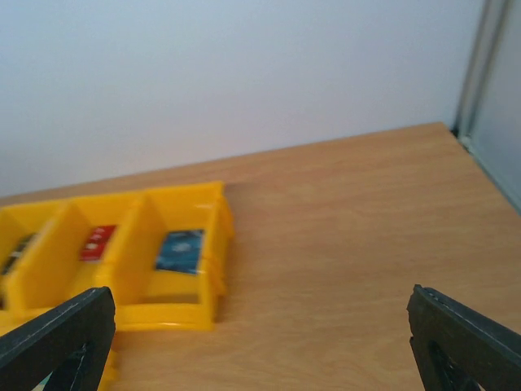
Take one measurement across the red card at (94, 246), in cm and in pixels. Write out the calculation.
Actual size: about 6.1 cm
Endpoints: (88, 261), (105, 225)
Size in the image = sqrt((105 - 88)^2 + (261 - 225)^2) = 40 px
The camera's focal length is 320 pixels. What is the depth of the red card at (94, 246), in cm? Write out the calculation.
Distance = focal length * actual size / size in the image = 320 * 6.1 / 40 = 48.8 cm
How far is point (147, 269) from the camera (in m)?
0.42
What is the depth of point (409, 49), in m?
0.47
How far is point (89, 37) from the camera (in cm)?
45.4
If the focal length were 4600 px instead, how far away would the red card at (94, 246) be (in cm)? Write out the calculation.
Distance = focal length * actual size / size in the image = 4600 * 6.1 / 40 = 701.5 cm
